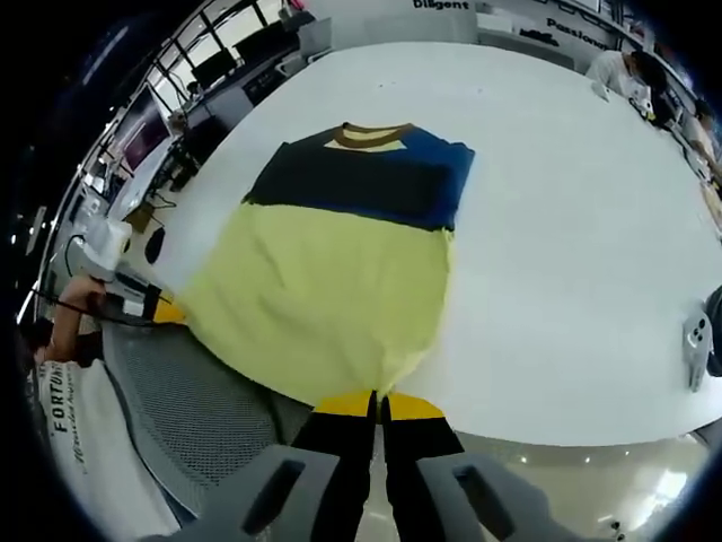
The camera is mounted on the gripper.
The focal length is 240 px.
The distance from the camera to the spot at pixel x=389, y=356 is 20.8 cm.
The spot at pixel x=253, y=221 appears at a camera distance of 32.6 cm.
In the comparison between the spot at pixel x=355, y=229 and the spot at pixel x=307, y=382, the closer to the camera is the spot at pixel x=307, y=382.
